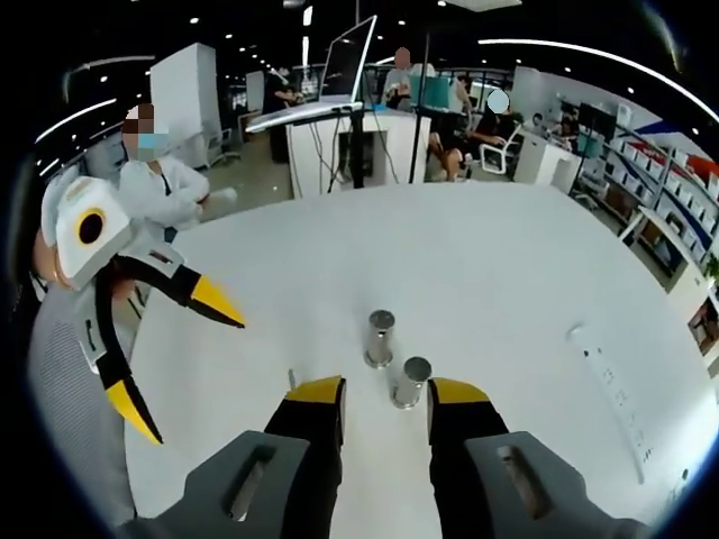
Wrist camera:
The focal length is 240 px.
Not the pixel distance, the real one: how far is the point at 288,275 from the point at 525,230 in metres? 0.444m
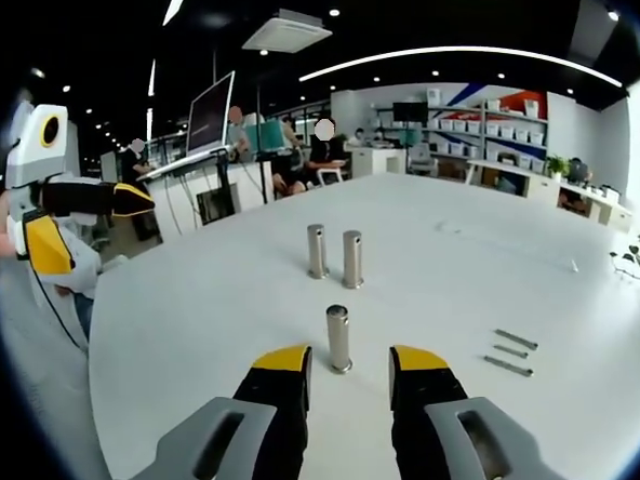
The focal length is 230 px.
Not the pixel distance, the real one: how far is the point at 240,218 from the point at 162,274 in metres? 0.250m
